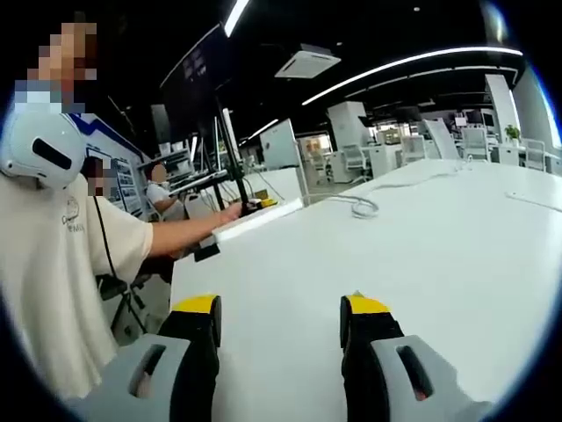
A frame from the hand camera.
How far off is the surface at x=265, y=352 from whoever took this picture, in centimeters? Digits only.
11.0
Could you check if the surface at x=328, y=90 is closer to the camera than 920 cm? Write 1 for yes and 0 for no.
1
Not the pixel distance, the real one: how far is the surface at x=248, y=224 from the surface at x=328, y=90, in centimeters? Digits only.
491.8
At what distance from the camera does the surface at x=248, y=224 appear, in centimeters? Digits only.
38.9
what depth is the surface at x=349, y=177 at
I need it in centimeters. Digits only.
389.1
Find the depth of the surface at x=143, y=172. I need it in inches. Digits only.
156.2
